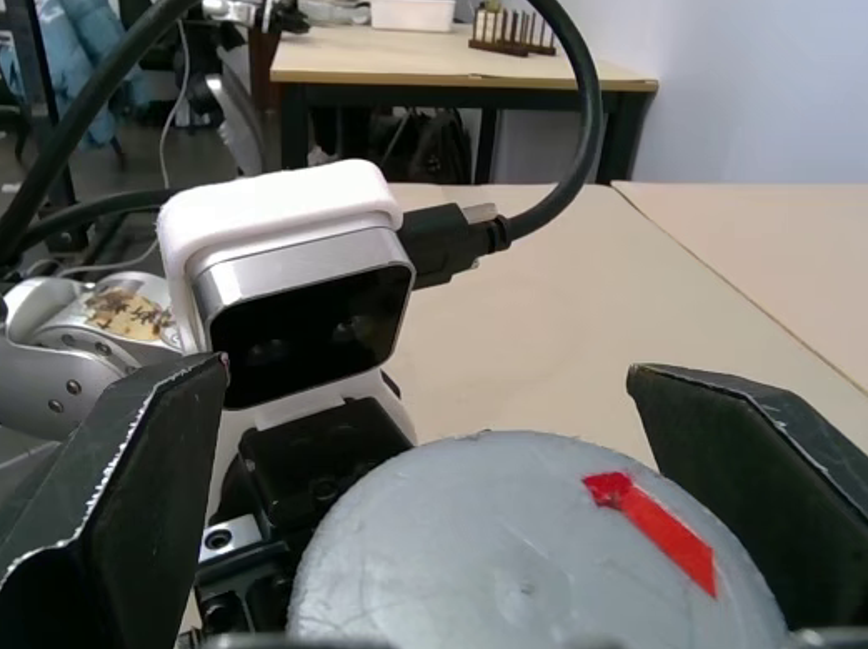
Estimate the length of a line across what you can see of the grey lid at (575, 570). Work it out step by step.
Physical size ~ 4.6 cm
Edges: (299, 570), (757, 570)
Apparent size = 757 - 299 = 458 px
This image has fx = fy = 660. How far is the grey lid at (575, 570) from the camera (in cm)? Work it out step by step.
Depth = focal length * physical size / apparent size = 660 * 4.6 / 458 = 6.6 cm
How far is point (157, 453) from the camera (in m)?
0.072
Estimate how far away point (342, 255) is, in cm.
12.3
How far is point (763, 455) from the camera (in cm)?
7.2
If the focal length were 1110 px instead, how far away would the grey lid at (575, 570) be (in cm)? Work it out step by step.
Depth = focal length * physical size / apparent size = 1110 * 4.6 / 458 = 11.1 cm
